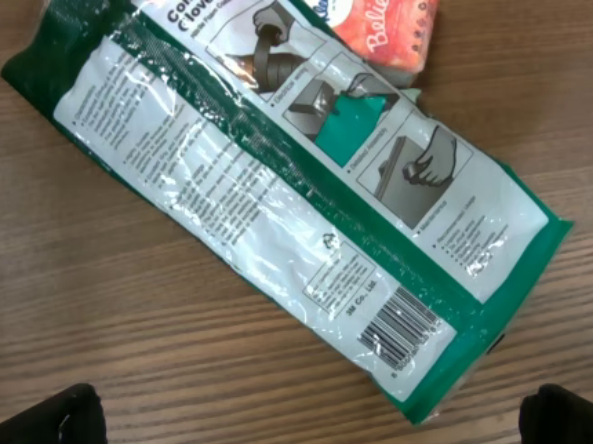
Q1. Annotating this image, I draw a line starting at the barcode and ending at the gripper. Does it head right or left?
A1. left

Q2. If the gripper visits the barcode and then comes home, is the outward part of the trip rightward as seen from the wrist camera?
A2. yes

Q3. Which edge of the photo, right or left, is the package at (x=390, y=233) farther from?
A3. left

